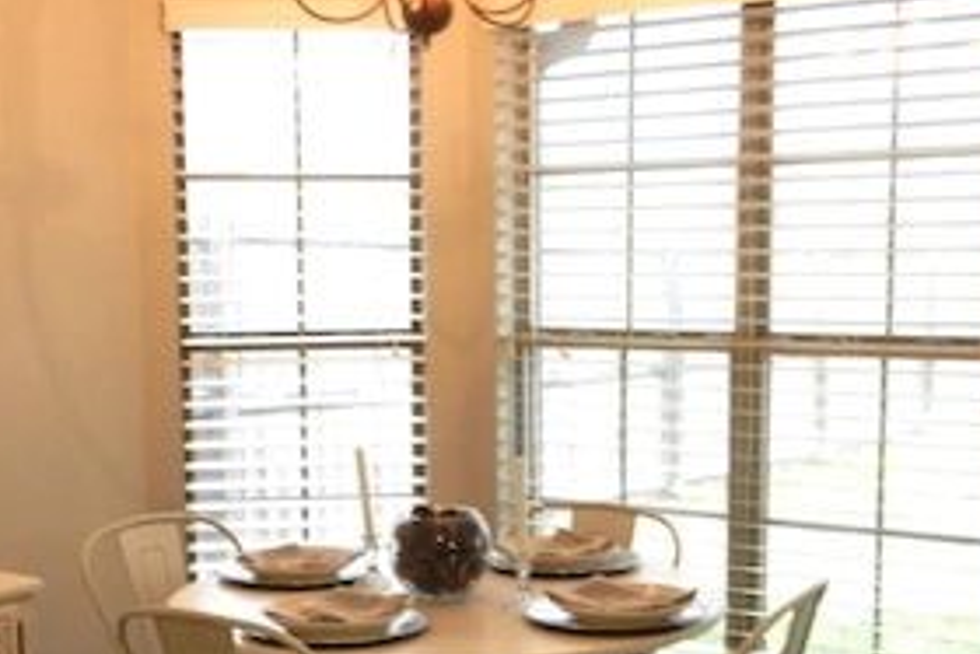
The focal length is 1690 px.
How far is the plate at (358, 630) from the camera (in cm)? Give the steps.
Edge pixels: (277, 626), (426, 620)
Real size ≈ 26.5 cm
Size in pixels = √((426 - 277)² + (626 - 620)²) = 149 px
Distance = focal length × real size / size in pixels = 1690 × 26.5 / 149 = 300.6 cm
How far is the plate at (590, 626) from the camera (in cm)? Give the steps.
Edge pixels: (522, 612), (704, 619)
Real size ≈ 33.3 cm
Size in pixels = √((704 - 522)² + (619 - 612)²) = 182 px
Distance = focal length × real size / size in pixels = 1690 × 33.3 / 182 = 309.2 cm
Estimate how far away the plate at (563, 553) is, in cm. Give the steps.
Edge pixels: (490, 552), (641, 560)
Real size ≈ 32.2 cm
Size in pixels = √((641 - 490)² + (560 - 552)²) = 151 px
Distance = focal length × real size / size in pixels = 1690 × 32.2 / 151 = 360.4 cm
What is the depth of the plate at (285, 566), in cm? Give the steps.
Edge pixels: (230, 565), (358, 565)
Real size ≈ 26.6 cm
Size in pixels = 358 - 230 = 128 px
Distance = focal length × real size / size in pixels = 1690 × 26.6 / 128 = 351.2 cm
